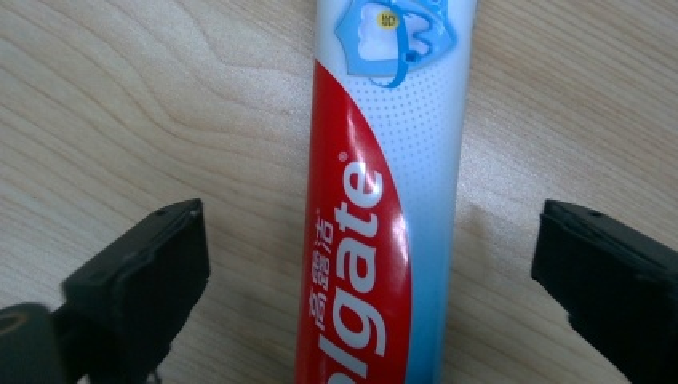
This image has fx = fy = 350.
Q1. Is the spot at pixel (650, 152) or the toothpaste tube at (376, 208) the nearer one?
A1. The toothpaste tube at (376, 208), it seems.

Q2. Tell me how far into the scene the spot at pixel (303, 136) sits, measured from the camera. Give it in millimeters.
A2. The camera is 115mm from the spot at pixel (303, 136).

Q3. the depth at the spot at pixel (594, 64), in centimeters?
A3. It's roughly 11.6cm from the lens.

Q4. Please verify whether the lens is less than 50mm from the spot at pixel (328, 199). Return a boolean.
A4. False

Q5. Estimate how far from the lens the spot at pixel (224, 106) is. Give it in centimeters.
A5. It's 11.5cm away.

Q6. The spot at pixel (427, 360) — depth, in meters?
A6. 0.082m.

